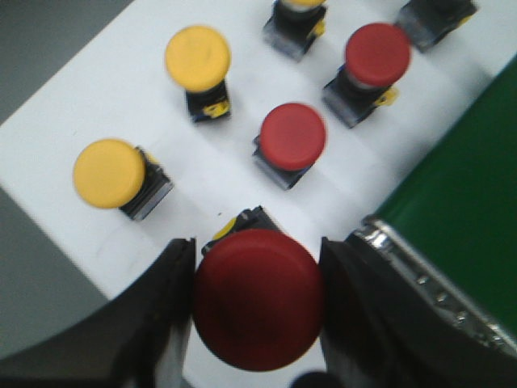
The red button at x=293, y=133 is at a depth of 22 cm.
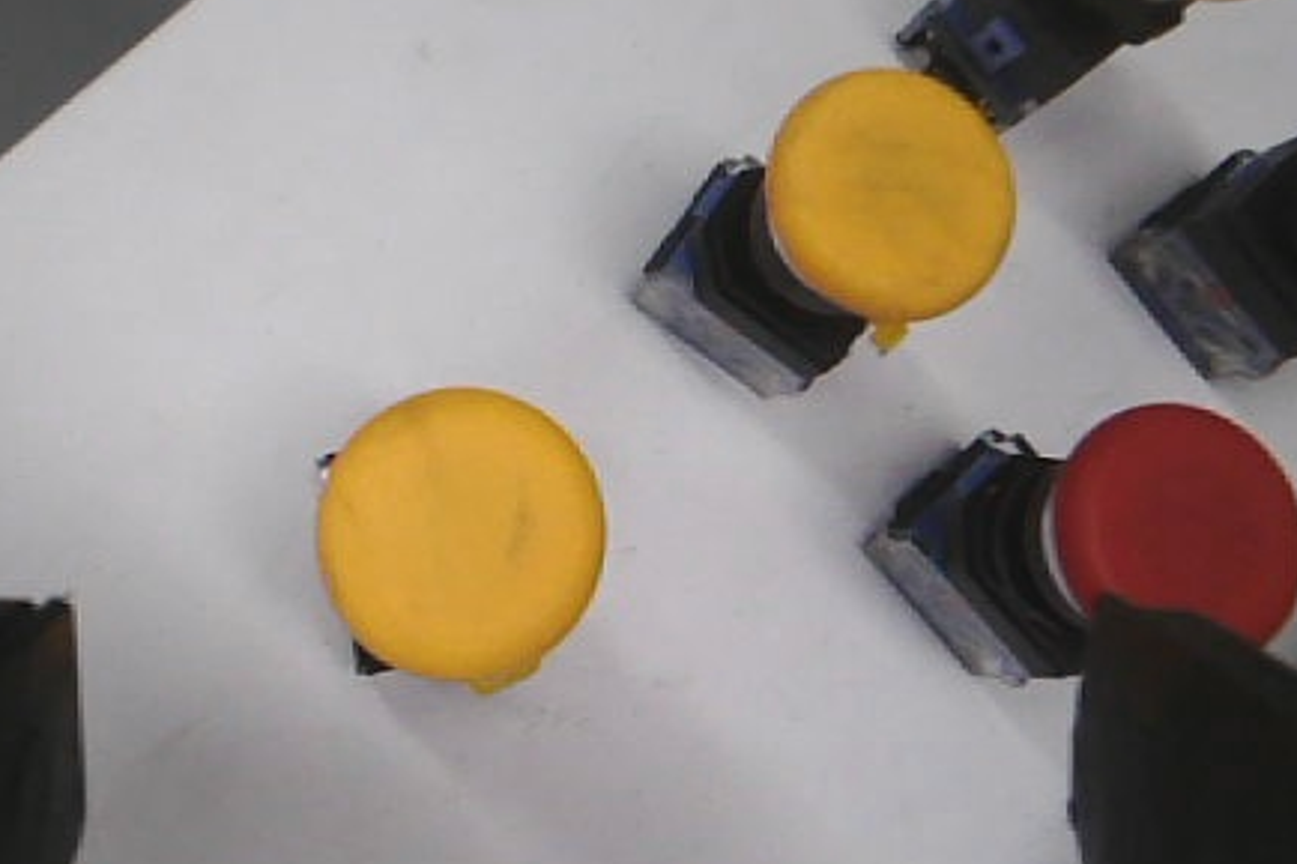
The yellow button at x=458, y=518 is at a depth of 19 cm.
